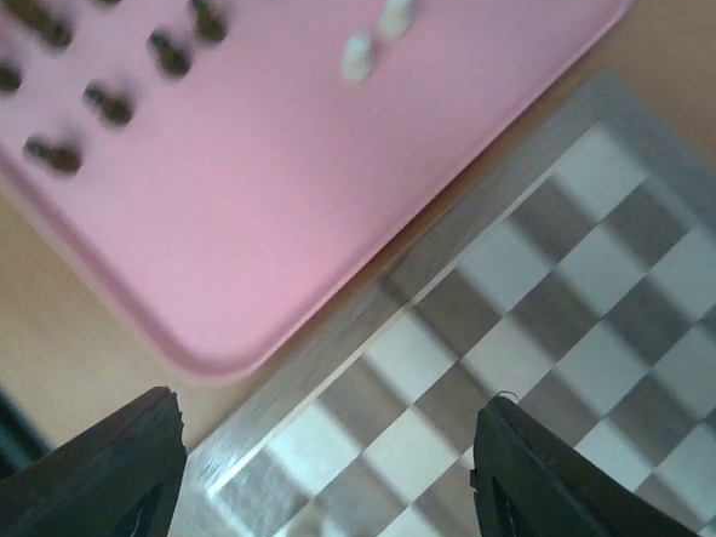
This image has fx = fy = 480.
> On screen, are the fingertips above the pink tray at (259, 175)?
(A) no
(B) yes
A
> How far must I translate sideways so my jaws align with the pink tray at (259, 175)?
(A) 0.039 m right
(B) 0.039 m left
B
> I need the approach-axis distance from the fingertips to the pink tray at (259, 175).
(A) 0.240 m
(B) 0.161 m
B
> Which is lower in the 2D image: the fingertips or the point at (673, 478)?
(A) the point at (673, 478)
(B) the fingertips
A
